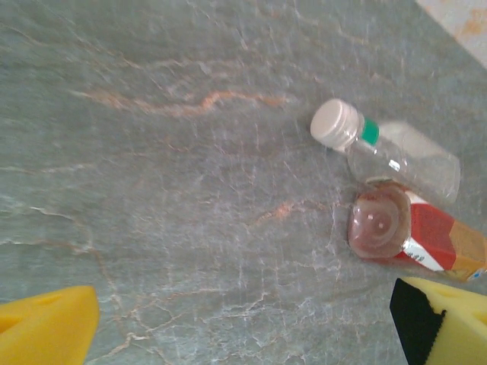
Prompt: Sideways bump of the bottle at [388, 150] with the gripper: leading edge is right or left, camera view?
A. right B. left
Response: A

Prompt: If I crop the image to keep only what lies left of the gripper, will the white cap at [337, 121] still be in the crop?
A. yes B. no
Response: B

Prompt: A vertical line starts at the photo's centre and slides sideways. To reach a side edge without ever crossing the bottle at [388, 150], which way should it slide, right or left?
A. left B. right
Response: A

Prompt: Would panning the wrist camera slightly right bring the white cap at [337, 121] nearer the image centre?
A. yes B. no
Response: A

